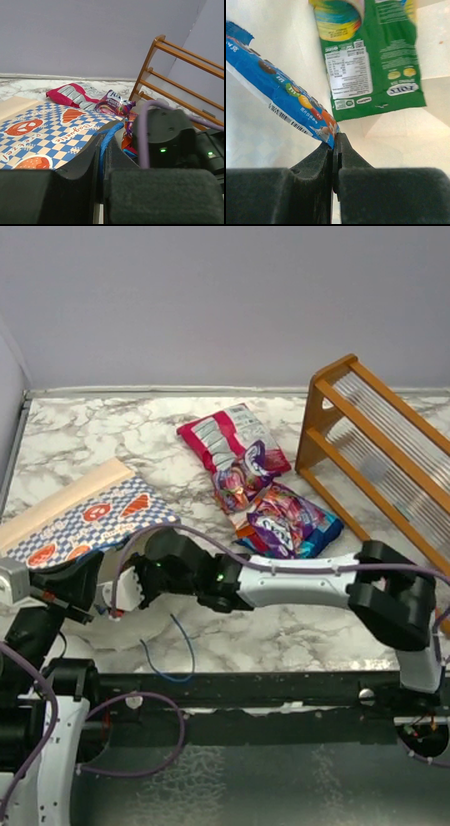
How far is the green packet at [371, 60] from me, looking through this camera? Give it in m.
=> 0.241 m
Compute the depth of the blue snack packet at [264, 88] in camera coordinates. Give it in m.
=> 0.109 m
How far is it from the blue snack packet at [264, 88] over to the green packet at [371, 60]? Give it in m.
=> 0.167 m
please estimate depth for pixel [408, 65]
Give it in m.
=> 0.242 m
